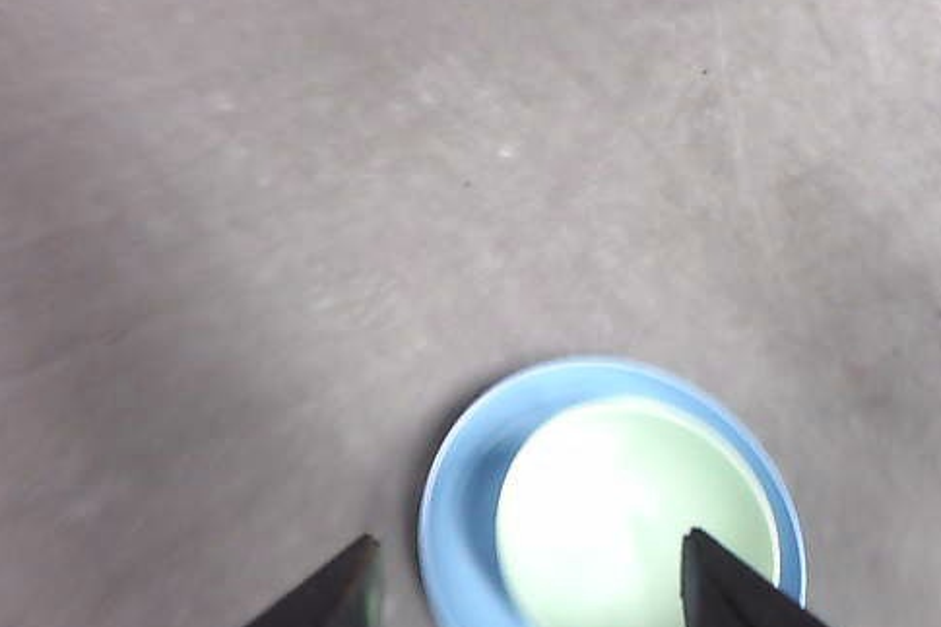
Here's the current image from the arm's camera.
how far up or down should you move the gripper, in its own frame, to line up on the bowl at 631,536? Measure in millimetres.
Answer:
It's 186 millimetres down in the gripper's frame.
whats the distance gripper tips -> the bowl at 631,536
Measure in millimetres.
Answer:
It's 353 millimetres.
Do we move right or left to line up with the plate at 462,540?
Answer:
Easy: left.
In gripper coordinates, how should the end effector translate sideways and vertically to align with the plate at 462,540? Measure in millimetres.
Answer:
Go 37 millimetres left and 173 millimetres down.
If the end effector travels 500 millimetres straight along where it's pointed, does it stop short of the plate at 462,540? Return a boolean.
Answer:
false
